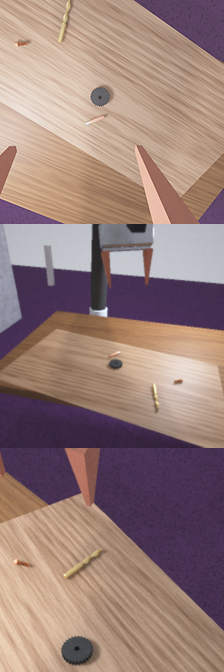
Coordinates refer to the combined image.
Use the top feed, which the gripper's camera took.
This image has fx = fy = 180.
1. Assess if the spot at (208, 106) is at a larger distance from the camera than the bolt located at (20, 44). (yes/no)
yes
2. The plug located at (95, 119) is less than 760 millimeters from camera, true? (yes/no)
yes
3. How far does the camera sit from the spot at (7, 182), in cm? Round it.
43 centimeters
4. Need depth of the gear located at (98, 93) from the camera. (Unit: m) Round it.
0.37 meters
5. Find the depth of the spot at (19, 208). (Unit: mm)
1248 millimeters
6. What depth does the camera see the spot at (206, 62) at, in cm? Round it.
38 centimeters
